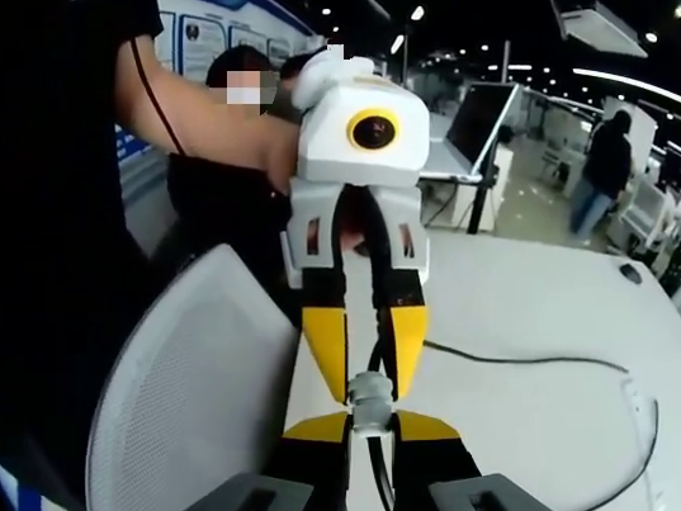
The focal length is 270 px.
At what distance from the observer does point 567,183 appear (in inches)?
110.75

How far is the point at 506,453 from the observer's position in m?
0.213

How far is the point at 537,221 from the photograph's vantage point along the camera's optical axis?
2.341 metres

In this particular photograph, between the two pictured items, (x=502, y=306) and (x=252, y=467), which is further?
(x=502, y=306)

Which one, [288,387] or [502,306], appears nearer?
[288,387]

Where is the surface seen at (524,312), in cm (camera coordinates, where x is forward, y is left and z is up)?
(40.0, -33.6, -9.8)

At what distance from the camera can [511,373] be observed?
1.004 feet

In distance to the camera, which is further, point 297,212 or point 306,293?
point 297,212

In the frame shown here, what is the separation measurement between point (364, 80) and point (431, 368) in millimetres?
343

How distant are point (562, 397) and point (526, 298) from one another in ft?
0.715

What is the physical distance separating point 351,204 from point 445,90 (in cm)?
462.9

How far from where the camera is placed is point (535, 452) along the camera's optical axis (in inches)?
7.95

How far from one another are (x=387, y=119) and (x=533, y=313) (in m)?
0.461

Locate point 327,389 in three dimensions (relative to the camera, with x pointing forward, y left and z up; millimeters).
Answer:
(312, 19, -170)

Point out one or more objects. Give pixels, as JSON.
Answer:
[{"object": "person", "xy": [604, 159]}]

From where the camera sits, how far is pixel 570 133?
2939 mm

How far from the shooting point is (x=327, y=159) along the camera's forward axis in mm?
146

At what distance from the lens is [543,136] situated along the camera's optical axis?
3.463 meters
